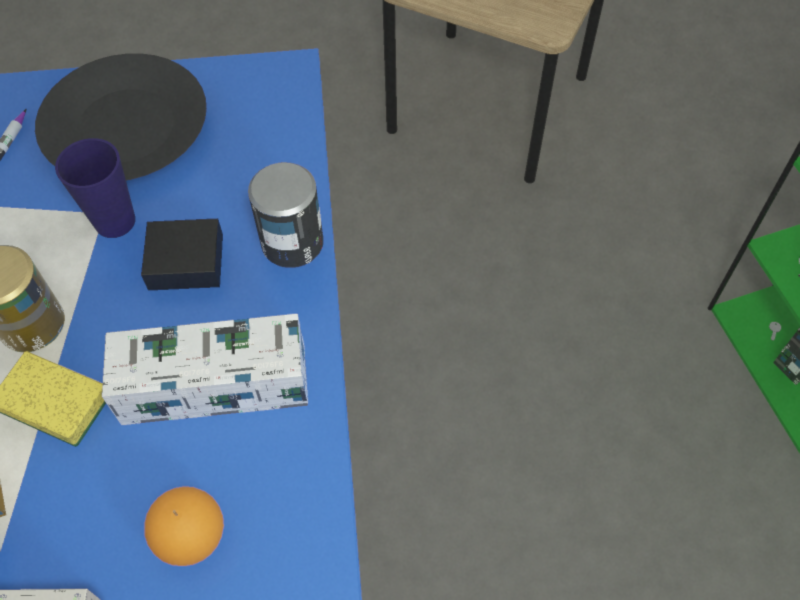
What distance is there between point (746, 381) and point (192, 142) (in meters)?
1.376

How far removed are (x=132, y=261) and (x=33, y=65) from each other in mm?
1687

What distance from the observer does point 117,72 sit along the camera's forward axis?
1.215 m

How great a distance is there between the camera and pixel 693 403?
6.462 ft

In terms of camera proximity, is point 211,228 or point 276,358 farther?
point 211,228

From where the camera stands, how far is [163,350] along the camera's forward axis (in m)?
0.934

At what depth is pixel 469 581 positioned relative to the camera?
5.845ft

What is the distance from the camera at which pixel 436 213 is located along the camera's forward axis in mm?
2233

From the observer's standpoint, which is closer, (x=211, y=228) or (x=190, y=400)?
(x=190, y=400)

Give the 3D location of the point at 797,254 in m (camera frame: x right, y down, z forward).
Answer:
(0.797, -0.091, 1.839)

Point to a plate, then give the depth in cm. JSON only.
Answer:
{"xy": [125, 110], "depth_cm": 119.4}

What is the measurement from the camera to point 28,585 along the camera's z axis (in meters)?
0.887

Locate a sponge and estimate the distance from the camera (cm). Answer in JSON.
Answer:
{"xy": [51, 398], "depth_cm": 95.7}

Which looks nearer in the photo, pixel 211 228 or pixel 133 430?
pixel 133 430

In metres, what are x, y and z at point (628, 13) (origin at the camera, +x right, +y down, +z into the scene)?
(0.643, -0.806, 2.583)

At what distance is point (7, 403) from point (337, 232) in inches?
51.47

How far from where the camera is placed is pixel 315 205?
3.299ft

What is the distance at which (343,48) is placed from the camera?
8.277 ft

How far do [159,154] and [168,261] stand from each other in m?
0.184
